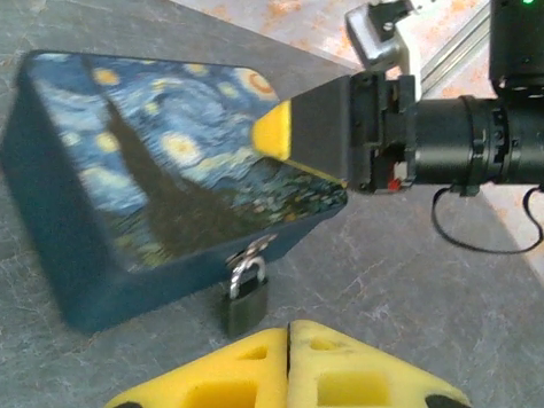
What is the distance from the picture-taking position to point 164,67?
268 millimetres

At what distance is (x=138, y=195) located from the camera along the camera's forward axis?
20.7cm

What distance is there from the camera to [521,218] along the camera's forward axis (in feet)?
2.214

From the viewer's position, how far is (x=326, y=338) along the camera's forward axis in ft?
0.274

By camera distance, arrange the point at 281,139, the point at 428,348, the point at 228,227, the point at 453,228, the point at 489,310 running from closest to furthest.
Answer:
the point at 228,227, the point at 281,139, the point at 428,348, the point at 489,310, the point at 453,228

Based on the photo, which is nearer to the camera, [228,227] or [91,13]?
[228,227]

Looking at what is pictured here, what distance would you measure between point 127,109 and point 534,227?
2.099 ft

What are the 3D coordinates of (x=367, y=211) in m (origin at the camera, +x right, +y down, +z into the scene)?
(0.097, 0.007, 0.454)

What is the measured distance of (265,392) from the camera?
0.220 feet

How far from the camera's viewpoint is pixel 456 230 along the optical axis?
54.3 cm

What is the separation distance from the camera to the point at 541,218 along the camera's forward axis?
655 mm

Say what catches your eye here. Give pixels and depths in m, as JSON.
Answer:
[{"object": "padlock", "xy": [246, 300], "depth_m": 0.270}]

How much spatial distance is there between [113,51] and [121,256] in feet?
0.831

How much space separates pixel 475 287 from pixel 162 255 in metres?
0.404

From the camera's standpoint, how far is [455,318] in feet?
1.415

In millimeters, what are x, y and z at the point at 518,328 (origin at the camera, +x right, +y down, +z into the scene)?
(270, 137, 488)

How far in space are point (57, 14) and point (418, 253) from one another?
0.396 m

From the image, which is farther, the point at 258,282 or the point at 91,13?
the point at 91,13
